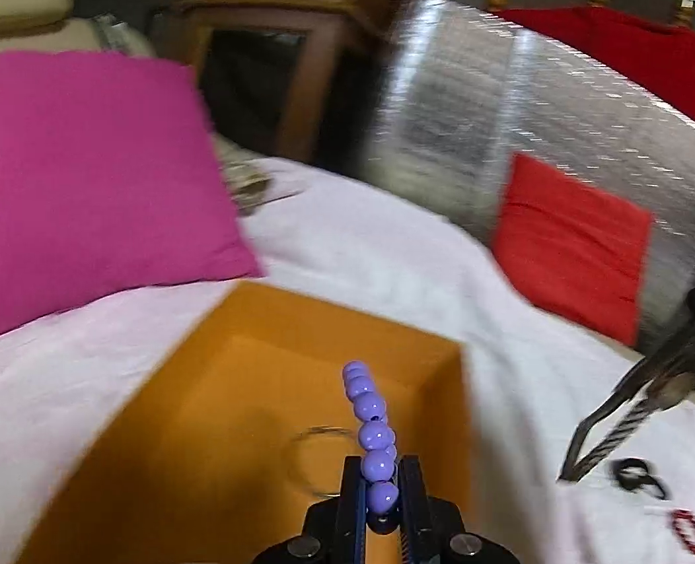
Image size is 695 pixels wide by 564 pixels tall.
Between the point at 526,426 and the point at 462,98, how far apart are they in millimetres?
855

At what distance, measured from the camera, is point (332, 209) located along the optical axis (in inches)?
24.97

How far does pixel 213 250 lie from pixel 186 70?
335 mm

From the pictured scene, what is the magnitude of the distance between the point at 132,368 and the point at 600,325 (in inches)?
33.68

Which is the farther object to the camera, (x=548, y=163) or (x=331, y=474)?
(x=548, y=163)

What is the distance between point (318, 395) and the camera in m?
0.312

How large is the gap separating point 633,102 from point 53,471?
4.008ft

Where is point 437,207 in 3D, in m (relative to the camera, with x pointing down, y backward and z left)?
(-0.203, -1.054, -0.235)

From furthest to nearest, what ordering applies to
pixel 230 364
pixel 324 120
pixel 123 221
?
pixel 324 120 → pixel 123 221 → pixel 230 364

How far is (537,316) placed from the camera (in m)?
0.616

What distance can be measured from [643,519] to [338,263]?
49.5 centimetres

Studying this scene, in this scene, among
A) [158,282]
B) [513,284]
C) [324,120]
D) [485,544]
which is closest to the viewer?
[485,544]

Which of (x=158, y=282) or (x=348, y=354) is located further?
(x=158, y=282)

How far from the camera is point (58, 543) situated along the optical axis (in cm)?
12.6

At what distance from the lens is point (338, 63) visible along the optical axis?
0.840 meters

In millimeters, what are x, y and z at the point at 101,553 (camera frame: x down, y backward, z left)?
(135, -151, 137)

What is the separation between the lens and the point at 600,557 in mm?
208

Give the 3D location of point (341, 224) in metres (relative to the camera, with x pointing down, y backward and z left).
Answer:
(-0.089, -0.618, 0.009)

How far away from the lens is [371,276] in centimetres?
57.4

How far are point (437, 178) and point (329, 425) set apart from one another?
0.871m

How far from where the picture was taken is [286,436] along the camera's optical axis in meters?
0.267

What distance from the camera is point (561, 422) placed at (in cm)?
36.0
